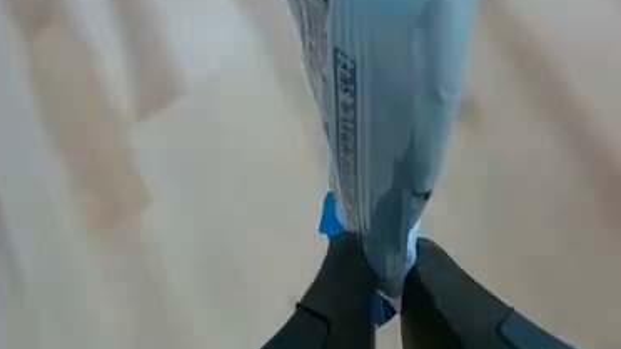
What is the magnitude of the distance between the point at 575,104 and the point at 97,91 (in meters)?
0.267

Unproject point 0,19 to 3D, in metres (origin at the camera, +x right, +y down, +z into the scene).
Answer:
(-0.198, -0.100, 0.363)

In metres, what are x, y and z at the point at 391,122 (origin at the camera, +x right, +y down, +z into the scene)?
(0.011, -0.007, 0.072)

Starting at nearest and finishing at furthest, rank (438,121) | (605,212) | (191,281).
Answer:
(438,121), (605,212), (191,281)

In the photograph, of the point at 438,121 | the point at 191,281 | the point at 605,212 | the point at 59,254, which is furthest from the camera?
the point at 59,254

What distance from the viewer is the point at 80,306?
30.1 cm

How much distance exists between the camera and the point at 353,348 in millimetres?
64

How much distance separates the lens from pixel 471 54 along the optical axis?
0.928ft

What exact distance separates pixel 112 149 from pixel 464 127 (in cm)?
19.7

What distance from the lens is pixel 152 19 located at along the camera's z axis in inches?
13.17

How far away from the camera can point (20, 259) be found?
31.7 cm

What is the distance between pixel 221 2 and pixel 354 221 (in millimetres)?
264

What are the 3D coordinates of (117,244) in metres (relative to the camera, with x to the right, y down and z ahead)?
(-0.105, 0.038, 0.305)

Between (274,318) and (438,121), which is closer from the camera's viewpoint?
(438,121)

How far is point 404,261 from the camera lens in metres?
0.091

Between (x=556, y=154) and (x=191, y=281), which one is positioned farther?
(x=191, y=281)

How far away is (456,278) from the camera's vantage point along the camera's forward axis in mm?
86

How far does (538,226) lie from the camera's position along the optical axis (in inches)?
10.01

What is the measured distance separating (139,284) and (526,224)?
0.202m

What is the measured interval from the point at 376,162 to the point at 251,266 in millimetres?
215

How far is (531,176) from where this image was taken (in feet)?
0.854

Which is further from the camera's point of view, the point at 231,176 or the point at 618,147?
the point at 231,176

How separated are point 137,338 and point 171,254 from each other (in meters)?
0.046
